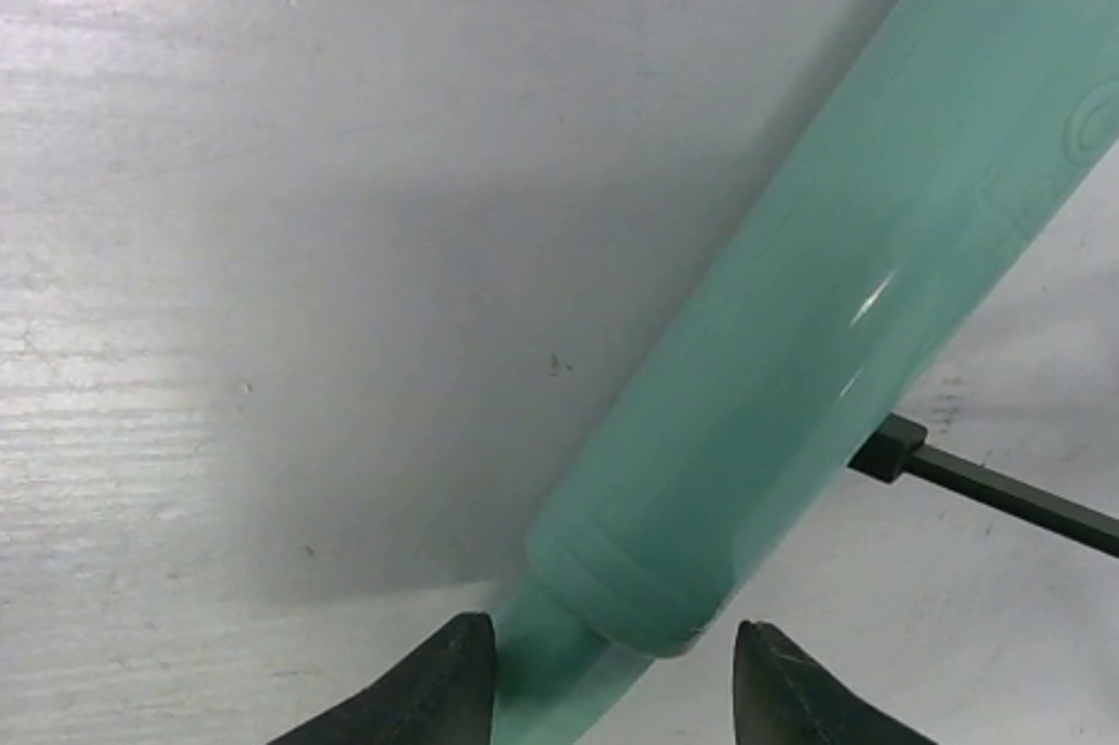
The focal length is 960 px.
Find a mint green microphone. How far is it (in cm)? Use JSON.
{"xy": [1027, 44], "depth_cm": 11.1}
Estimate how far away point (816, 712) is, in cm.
9.7
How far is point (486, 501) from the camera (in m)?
0.15
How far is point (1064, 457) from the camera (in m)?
0.19
